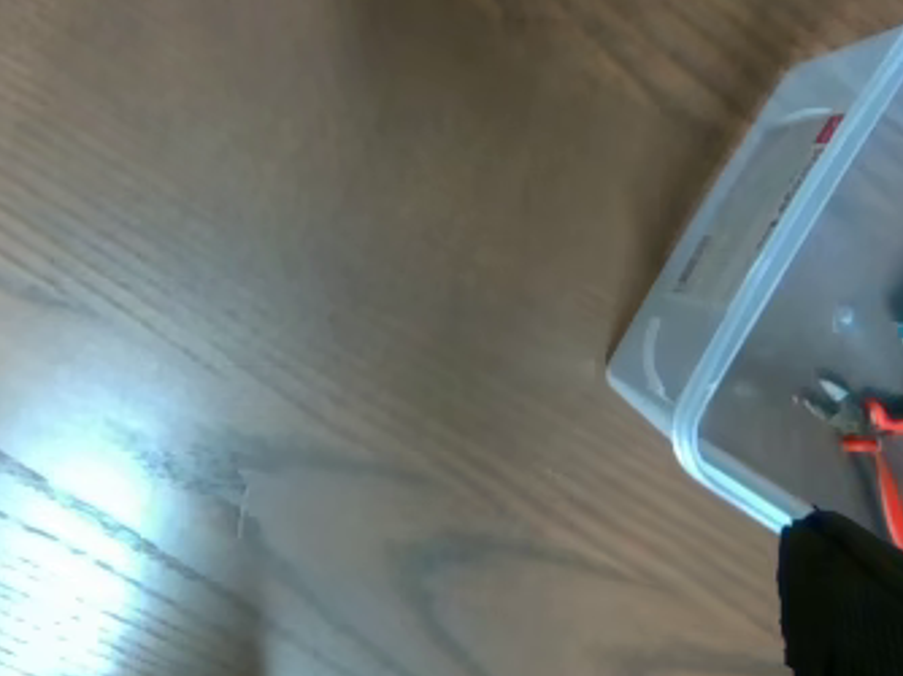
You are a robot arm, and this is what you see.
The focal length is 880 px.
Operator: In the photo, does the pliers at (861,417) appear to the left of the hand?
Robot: no
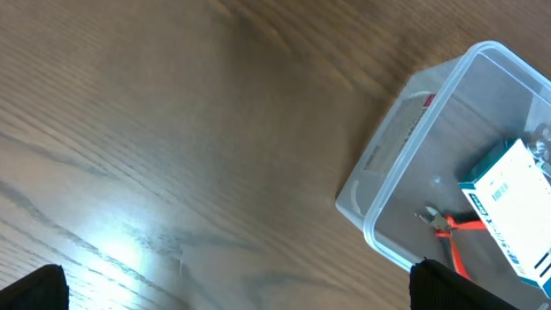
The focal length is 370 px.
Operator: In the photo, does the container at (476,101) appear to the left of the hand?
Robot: no
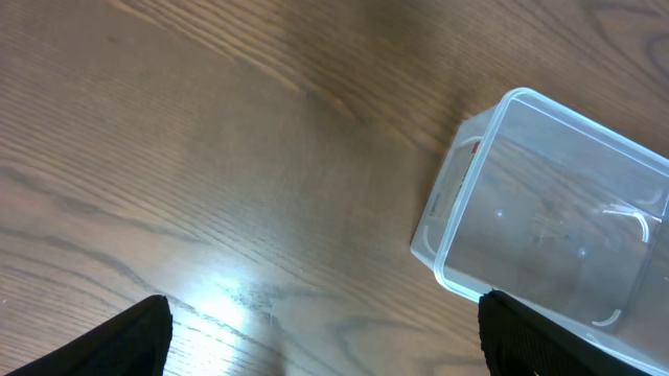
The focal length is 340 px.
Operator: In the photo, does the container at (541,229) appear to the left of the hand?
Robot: no
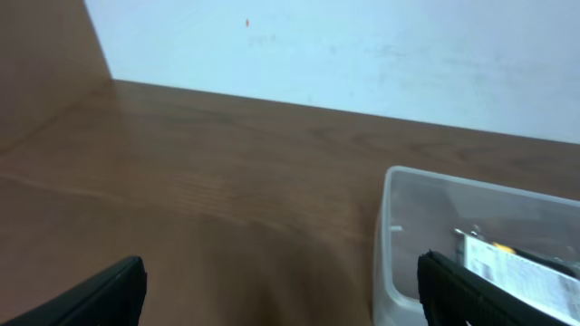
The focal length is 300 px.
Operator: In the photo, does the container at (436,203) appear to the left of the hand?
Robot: no
